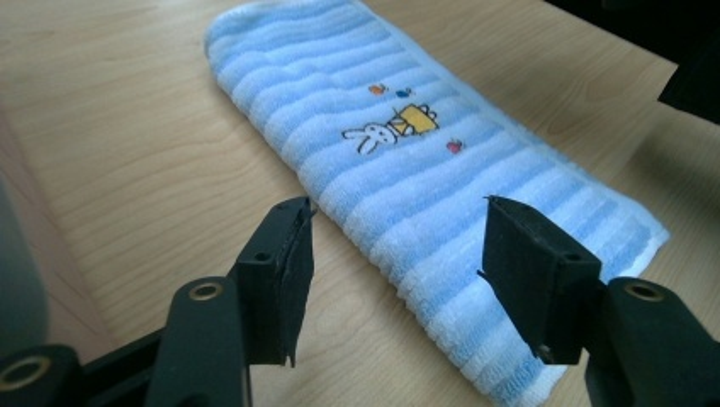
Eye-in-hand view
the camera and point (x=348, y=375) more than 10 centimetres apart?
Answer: Yes.
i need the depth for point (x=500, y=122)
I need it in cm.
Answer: Estimated at 21.6 centimetres.
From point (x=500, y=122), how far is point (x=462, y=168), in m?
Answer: Around 0.048 metres.
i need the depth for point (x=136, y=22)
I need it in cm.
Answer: Roughly 26.9 centimetres.
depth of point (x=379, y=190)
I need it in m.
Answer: 0.171 metres or so.
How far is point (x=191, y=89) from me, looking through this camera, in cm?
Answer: Roughly 23.2 centimetres from the viewpoint.
